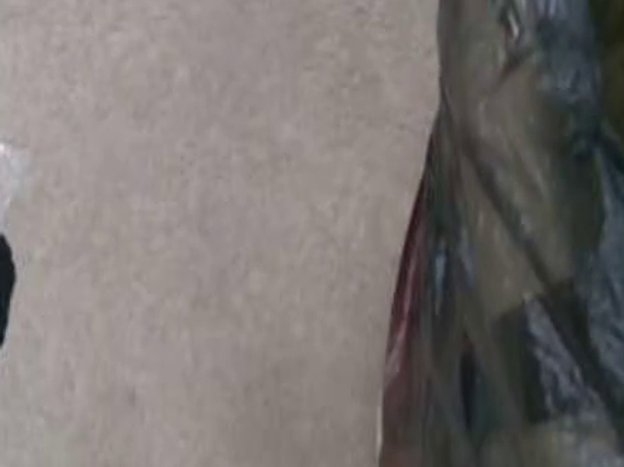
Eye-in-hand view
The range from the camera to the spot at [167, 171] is 0.390 m.
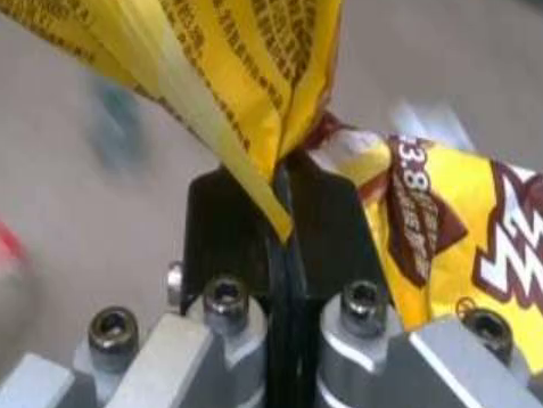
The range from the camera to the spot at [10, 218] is 0.609 m.
